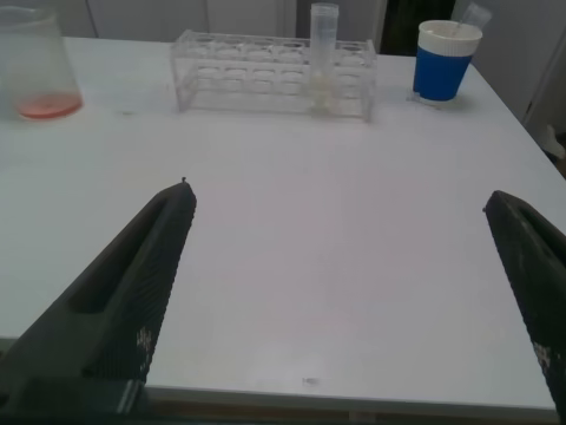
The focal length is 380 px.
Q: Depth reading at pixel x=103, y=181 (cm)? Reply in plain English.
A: Pixel x=103, y=181 is at a depth of 37.8 centimeters.
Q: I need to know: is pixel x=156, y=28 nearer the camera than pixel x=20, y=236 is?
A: no
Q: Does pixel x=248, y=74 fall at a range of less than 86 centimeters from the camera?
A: yes
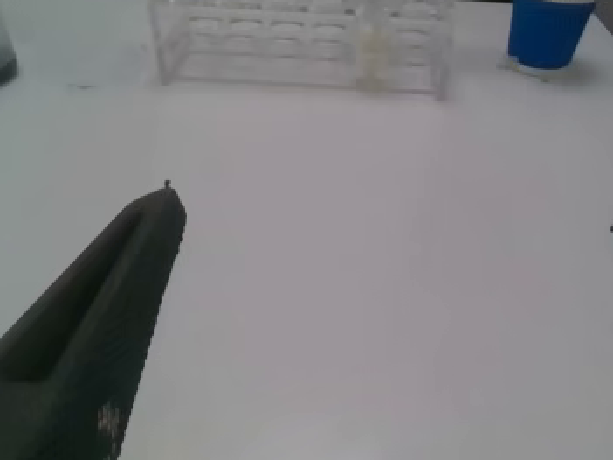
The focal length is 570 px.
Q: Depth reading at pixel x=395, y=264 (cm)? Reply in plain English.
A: Pixel x=395, y=264 is at a depth of 32.0 centimeters.
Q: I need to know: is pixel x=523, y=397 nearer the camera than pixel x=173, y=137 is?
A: yes
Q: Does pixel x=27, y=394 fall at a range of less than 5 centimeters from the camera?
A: no
